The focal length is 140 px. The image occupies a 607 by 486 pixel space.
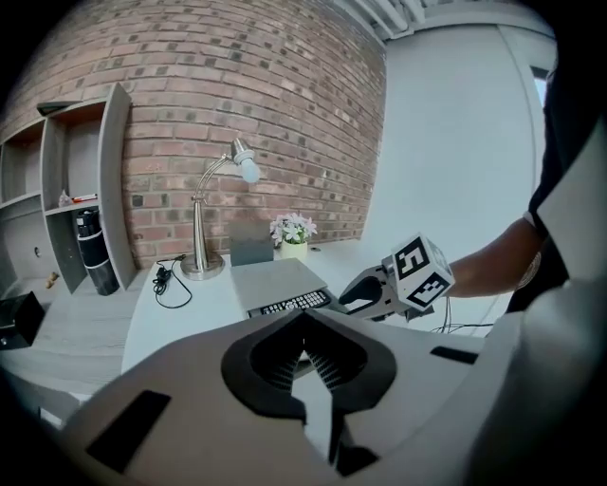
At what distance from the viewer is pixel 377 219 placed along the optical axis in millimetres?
1040

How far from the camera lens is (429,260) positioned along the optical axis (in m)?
0.142

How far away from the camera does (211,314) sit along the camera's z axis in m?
0.288

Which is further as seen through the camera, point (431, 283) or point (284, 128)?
point (284, 128)

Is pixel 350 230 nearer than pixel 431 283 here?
No

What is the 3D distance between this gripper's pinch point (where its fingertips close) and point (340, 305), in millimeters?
294

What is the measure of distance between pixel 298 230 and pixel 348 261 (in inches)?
12.96

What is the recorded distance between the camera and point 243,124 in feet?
1.396

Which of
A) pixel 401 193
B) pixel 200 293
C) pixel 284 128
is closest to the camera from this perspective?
pixel 200 293

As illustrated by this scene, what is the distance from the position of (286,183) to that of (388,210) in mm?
792

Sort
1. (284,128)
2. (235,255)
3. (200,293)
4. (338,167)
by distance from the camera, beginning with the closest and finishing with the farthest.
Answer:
(200,293) → (235,255) → (284,128) → (338,167)

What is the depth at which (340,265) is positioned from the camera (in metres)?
0.647

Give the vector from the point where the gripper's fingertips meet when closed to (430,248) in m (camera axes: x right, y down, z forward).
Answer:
(0.160, -0.043, 0.040)

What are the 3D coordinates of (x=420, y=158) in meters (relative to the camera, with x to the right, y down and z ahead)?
(0.805, -0.553, 0.724)

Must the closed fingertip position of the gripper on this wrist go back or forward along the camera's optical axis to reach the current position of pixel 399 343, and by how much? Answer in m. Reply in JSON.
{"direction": "back", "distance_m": 0.062}

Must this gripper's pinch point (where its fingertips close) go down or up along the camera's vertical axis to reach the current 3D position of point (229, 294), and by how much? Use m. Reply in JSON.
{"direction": "down", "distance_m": 0.100}

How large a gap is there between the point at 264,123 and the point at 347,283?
704mm

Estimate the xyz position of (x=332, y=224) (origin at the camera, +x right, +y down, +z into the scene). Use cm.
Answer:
(19.6, -10.3, 89.2)

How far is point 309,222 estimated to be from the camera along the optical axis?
1.912 feet

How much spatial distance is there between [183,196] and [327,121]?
74.1 centimetres

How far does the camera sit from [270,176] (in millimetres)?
566

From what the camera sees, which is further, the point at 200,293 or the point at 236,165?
the point at 236,165

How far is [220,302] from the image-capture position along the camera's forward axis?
1.093 feet

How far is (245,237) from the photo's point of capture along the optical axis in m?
0.528

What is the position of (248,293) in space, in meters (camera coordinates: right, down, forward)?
(-0.130, 0.129, 0.324)

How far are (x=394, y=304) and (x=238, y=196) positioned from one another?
582 mm

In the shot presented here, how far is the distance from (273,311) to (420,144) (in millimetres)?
1265
